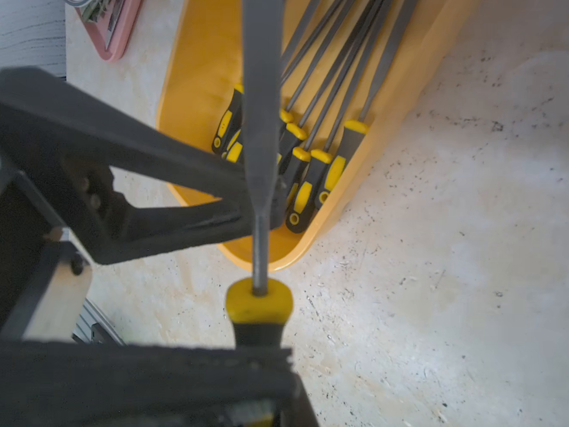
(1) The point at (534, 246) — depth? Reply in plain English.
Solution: The range from the camera to the point at (534, 246) is 164 millimeters.
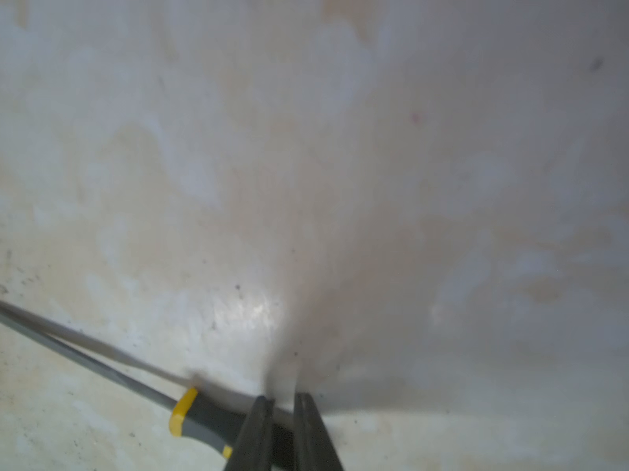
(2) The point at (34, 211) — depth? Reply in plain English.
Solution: The range from the camera to the point at (34, 211) is 77 millimeters.
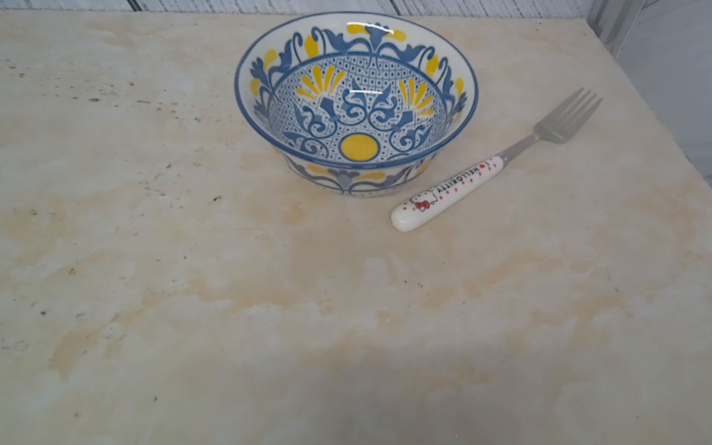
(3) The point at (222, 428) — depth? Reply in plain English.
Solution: The range from the camera to the point at (222, 428) is 158 millimeters.
